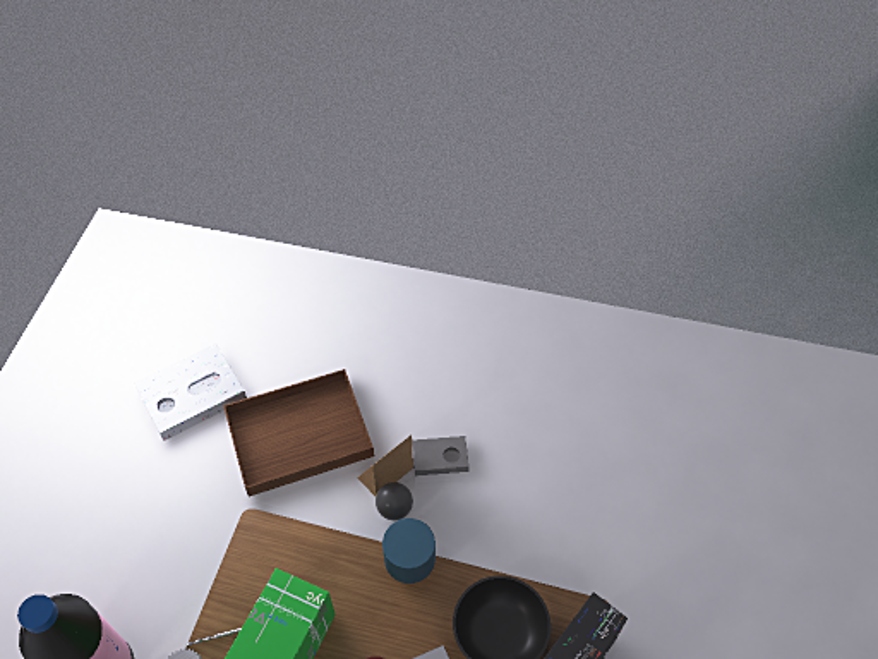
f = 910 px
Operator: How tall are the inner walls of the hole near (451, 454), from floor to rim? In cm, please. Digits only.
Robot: 0.8
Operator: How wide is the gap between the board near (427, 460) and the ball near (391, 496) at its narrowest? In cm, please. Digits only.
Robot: 2.7
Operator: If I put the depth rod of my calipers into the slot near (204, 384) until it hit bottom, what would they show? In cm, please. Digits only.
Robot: 0.6
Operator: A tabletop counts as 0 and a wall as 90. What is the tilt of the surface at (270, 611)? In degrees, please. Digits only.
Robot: 0
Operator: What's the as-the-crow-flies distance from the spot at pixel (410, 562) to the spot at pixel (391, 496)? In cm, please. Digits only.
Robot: 8.1
